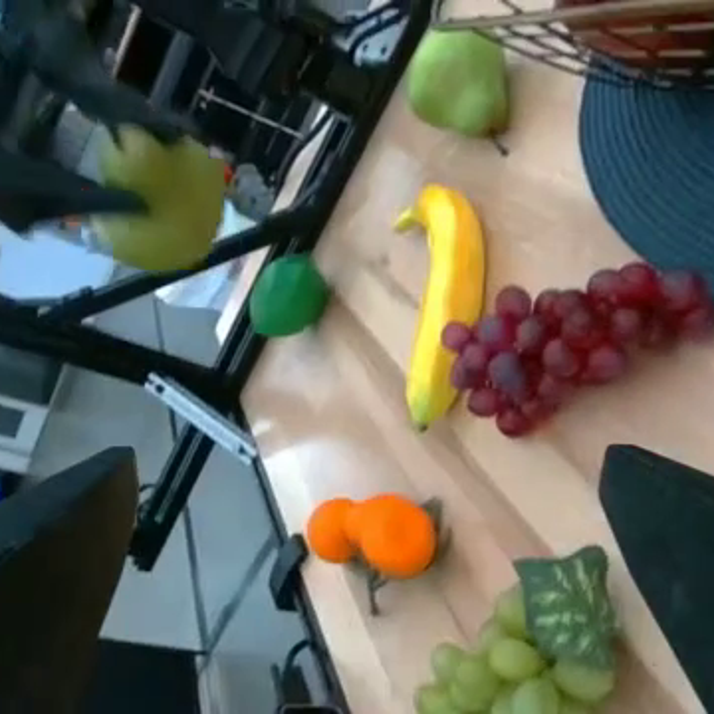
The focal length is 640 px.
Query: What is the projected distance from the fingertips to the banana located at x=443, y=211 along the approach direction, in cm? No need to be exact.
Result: Looks like 35 cm.
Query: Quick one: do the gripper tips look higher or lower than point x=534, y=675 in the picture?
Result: The gripper tips are higher in the picture.
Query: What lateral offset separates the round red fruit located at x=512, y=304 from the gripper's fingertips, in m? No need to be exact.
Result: Approximately 0.09 m to the right.
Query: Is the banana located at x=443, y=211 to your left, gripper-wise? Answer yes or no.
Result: No.
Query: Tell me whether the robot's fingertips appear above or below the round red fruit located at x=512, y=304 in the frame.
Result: In the frame, the robot's fingertips are below the round red fruit located at x=512, y=304.
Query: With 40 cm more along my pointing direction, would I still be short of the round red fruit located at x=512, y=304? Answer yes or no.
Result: No.
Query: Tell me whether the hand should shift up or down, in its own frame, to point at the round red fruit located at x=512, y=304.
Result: Go down.
